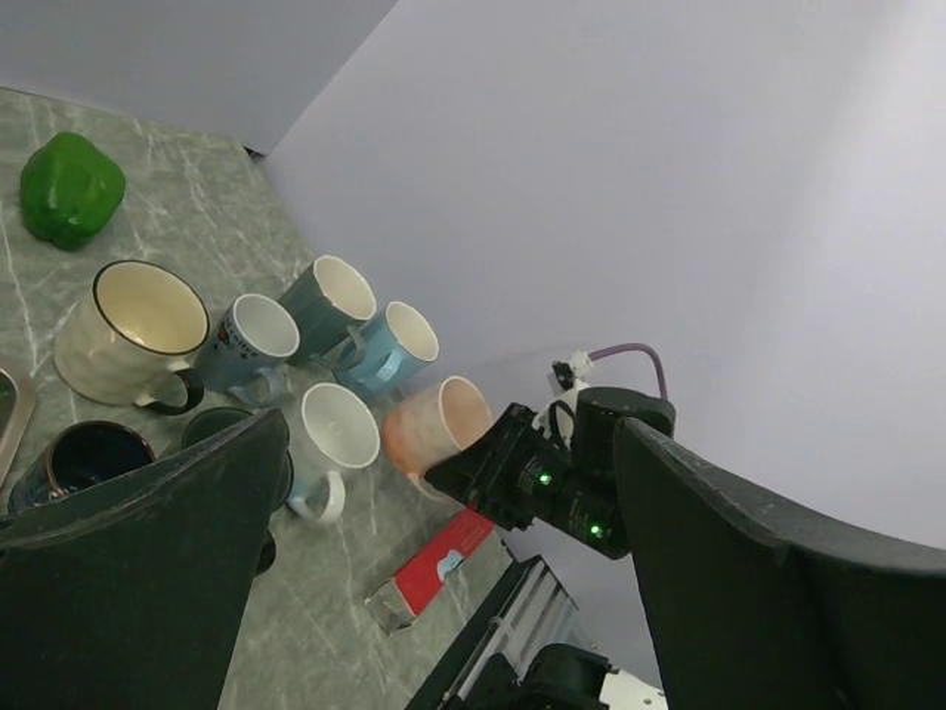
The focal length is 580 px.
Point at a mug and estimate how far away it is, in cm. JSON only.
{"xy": [129, 333], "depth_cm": 45.3}
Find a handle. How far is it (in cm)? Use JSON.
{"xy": [333, 479], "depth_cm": 49.7}
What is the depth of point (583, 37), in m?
0.67
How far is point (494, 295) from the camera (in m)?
0.77
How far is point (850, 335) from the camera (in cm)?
61.5
